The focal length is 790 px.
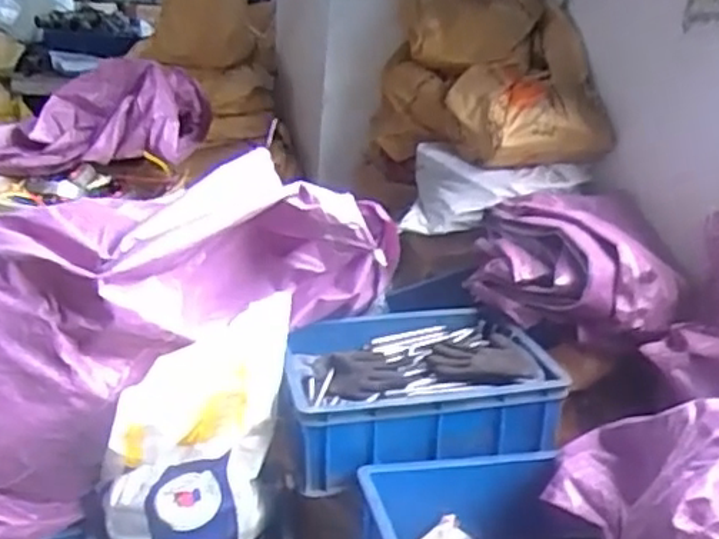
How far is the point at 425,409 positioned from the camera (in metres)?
1.09

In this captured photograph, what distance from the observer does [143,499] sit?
1.07 meters

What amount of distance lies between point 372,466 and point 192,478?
0.25 meters

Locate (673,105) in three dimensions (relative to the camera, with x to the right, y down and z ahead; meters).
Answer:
(0.573, -0.299, 1.454)

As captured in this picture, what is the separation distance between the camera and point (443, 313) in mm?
1381

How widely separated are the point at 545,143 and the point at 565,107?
0.273 feet

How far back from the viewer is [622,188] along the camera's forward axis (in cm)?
155.7

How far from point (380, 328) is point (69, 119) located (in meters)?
0.89

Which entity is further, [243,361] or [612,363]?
[612,363]

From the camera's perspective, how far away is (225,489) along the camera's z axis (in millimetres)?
1095

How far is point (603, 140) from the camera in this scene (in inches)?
62.07

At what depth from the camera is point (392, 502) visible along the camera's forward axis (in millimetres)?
1105

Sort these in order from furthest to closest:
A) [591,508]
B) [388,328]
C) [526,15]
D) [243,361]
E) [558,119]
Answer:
[526,15] → [558,119] → [388,328] → [243,361] → [591,508]

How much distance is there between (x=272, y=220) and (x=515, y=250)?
473 millimetres

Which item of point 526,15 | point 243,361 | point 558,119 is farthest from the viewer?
point 526,15

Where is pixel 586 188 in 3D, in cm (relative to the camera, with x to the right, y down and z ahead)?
(45.6, -16.3, 159.9)

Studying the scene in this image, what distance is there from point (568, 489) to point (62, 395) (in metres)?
0.65

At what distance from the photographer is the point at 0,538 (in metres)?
1.03

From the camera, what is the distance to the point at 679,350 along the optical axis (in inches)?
47.00

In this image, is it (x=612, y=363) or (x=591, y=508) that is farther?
(x=612, y=363)

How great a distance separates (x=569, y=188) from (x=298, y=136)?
146.7cm

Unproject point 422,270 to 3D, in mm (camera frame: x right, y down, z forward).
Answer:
(129, 3, 1630)

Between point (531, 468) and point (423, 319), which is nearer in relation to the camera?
point (531, 468)
